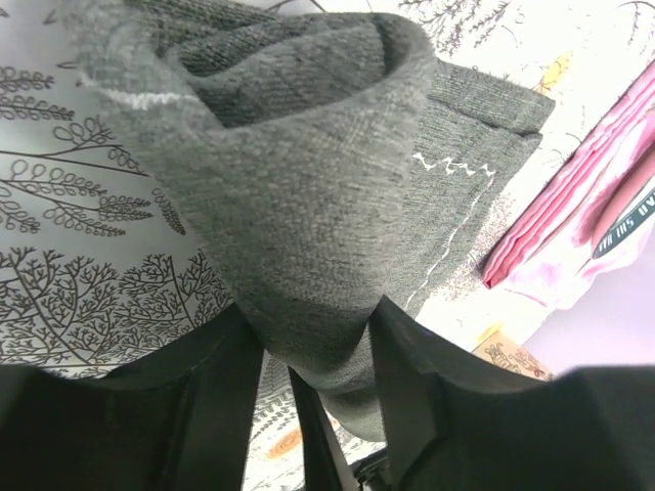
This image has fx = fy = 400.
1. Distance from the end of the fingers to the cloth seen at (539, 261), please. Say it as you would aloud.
Thirty-one centimetres.
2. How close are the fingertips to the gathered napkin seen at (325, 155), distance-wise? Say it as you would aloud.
Eight centimetres.
